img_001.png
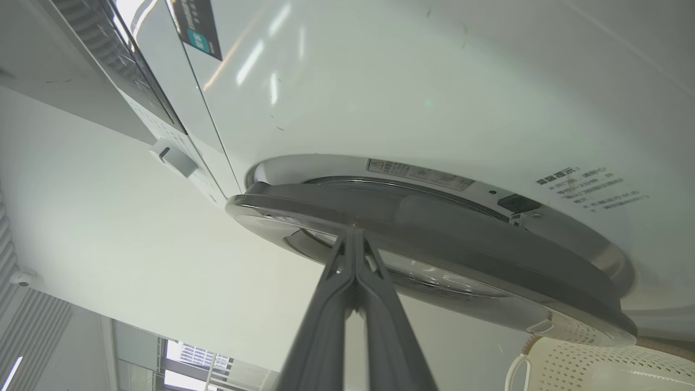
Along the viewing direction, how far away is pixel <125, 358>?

1.36 metres

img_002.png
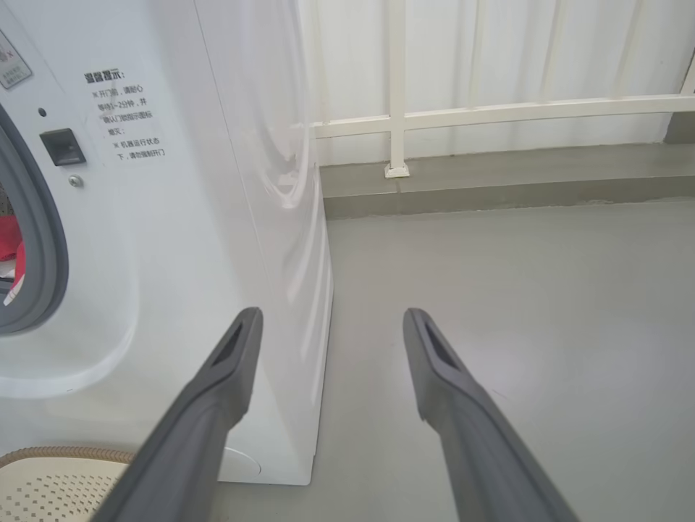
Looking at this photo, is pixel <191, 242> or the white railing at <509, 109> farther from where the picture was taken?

the white railing at <509, 109>

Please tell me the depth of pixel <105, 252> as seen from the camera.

0.26 metres

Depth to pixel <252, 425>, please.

0.37 metres

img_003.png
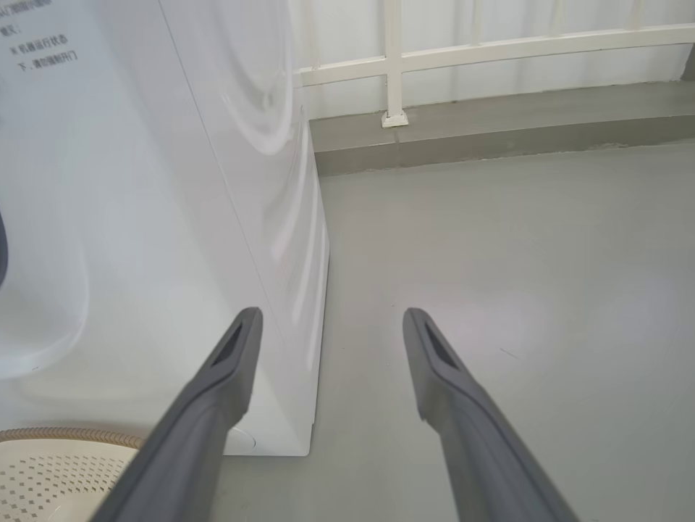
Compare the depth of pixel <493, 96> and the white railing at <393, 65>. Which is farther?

pixel <493, 96>

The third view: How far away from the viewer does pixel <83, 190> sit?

0.18 metres

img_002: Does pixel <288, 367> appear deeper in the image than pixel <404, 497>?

no

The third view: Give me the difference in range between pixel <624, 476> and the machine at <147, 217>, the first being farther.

0.20 metres

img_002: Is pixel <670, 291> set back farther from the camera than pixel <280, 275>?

yes

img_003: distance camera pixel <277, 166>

0.36 metres

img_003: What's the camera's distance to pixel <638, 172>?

0.82 metres

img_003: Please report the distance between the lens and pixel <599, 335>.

0.53 metres

